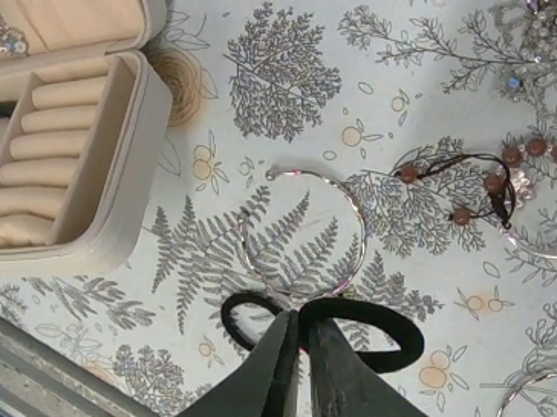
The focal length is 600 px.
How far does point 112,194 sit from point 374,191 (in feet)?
0.38

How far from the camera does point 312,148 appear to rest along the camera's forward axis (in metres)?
0.29

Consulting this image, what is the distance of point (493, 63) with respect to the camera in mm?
250

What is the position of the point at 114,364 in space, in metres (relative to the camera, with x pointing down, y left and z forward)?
(0.094, 0.098, 0.358)

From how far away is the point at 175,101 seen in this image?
0.31 m

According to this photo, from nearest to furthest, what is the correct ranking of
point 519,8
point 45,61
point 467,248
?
1. point 519,8
2. point 467,248
3. point 45,61

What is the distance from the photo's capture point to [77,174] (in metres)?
0.26

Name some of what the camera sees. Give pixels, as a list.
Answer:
- black ring (372, 310)

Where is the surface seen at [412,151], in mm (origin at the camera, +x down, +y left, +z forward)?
(-25, -60, 269)

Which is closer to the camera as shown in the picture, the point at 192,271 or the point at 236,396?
the point at 236,396

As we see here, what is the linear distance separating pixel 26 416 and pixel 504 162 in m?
0.34

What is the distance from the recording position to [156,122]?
11.30 inches

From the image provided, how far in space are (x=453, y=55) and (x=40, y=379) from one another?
1.029 feet

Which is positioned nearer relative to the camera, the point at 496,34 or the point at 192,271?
the point at 496,34

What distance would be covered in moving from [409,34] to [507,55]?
1.67 inches

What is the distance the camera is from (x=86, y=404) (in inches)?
14.63

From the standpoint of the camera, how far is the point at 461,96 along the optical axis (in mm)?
257

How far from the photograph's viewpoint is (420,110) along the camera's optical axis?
10.42 inches
